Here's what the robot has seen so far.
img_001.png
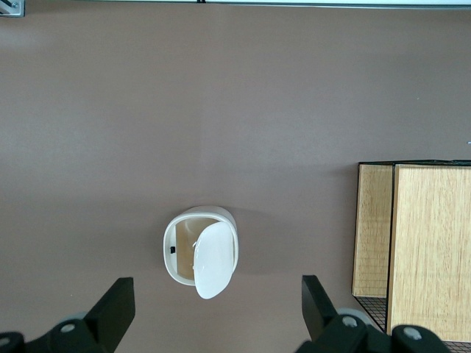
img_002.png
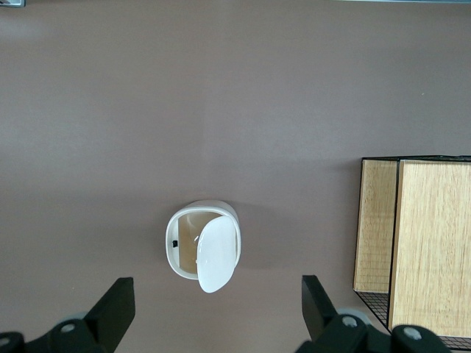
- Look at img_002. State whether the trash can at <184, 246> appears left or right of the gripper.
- left
